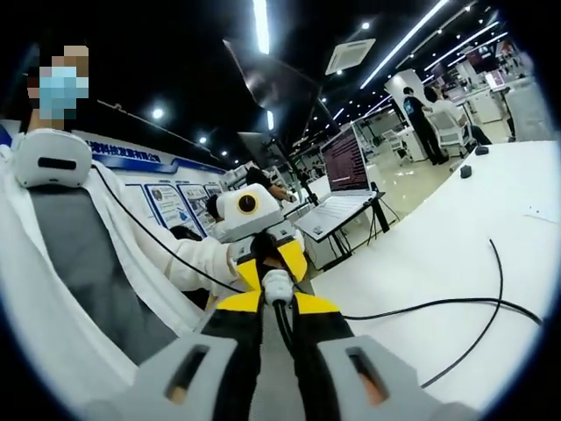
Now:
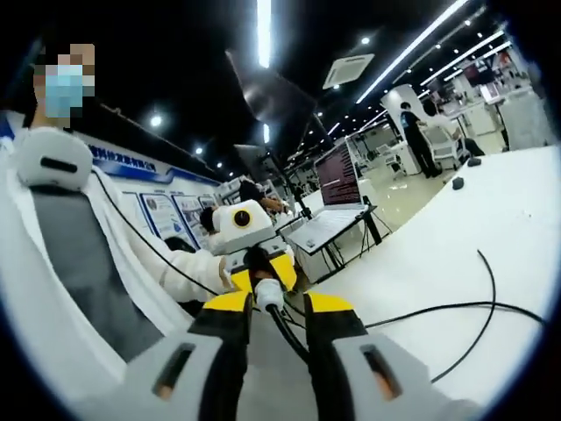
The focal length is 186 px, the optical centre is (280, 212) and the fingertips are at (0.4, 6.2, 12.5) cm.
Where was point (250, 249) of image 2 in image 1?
[257, 235]
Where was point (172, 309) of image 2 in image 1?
[177, 300]
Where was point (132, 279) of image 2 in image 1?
[136, 272]
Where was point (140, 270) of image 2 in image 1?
[145, 263]
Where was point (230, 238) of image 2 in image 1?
[237, 224]
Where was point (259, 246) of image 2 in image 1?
[266, 232]
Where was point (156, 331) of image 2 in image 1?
[161, 324]
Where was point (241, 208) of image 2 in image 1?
[246, 192]
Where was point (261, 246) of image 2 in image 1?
[269, 232]
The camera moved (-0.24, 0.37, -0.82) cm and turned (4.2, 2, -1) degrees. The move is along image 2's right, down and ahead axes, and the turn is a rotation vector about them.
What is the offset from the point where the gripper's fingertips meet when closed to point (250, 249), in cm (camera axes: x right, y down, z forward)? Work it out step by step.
In image 1: (257, 235)
Lens distortion: small
With the camera's turn undone = (257, 235) rotated by (-4.2, -2, 1) degrees = (250, 249)
Parallax in x = 250 - 250 = 0 px, too small to triangulate
Depth ≈ 25.8 cm
Right of the camera ≈ -4.3 cm
Down from the camera ≈ 5.2 cm
Offset = (right, down, depth) - fingertips = (-4.3, 5.2, 25.8) - (0.4, 6.2, 12.5) = (-4.7, -1.0, 13.3) cm
Between the fingers? no
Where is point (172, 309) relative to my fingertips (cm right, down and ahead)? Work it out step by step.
In image 1: (177, 300)
Lens distortion: too large to triangulate
Depth ≈ 24.1 cm
Right of the camera ≈ -18.2 cm
Down from the camera ≈ 16.2 cm
Offset = (right, down, depth) - fingertips = (-18.2, 16.2, 24.1) - (0.4, 6.2, 12.5) = (-18.6, 10.0, 11.6) cm
Between the fingers? no
